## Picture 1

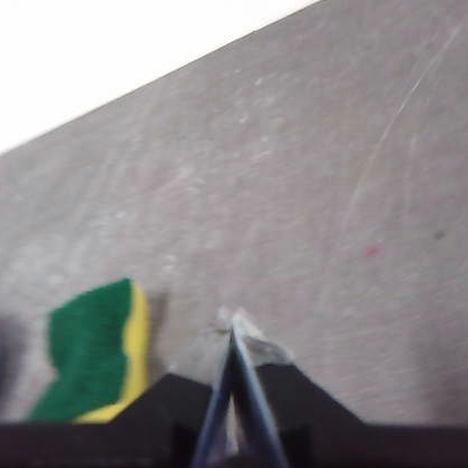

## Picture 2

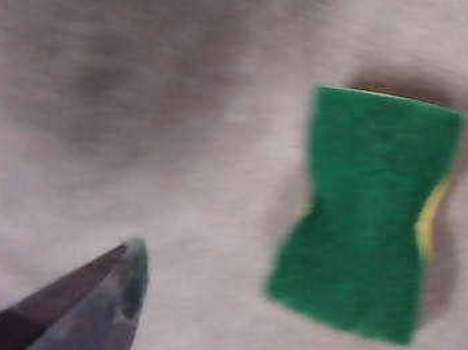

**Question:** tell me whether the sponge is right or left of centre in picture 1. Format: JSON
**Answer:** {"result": "left"}

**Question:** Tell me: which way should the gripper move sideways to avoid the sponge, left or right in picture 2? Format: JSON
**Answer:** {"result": "left"}

